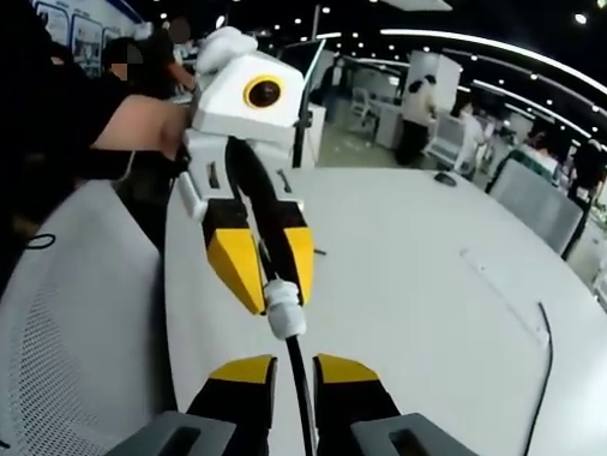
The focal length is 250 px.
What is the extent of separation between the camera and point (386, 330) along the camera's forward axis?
0.317m

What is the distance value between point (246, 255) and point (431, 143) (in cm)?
303.4

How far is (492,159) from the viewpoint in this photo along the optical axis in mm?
4003

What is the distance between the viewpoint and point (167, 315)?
280mm

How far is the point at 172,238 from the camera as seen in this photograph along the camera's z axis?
0.406 m

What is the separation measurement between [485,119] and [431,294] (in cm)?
377.8

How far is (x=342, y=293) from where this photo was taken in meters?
0.364

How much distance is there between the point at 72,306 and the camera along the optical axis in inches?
6.48

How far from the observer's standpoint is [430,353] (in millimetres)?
289

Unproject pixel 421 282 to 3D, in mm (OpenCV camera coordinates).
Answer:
(208, 93, 405)

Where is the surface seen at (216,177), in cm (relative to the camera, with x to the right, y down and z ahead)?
(-5.7, -3.4, 15.8)

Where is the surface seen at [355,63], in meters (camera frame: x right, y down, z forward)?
(1.181, -3.518, 4.557)

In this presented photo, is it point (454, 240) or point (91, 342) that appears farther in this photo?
point (454, 240)

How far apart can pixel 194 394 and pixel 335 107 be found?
5.258 meters

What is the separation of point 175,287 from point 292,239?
0.253 meters

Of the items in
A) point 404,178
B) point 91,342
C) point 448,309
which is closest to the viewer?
point 91,342

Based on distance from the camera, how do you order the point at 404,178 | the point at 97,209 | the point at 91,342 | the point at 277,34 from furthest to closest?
the point at 277,34 > the point at 404,178 > the point at 97,209 > the point at 91,342

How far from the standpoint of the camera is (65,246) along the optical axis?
0.183m

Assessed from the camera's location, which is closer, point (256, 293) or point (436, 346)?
point (256, 293)

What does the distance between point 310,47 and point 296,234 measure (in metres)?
0.656

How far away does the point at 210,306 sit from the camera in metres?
0.308

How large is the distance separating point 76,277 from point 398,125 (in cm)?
412.0

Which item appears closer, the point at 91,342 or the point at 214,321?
the point at 91,342
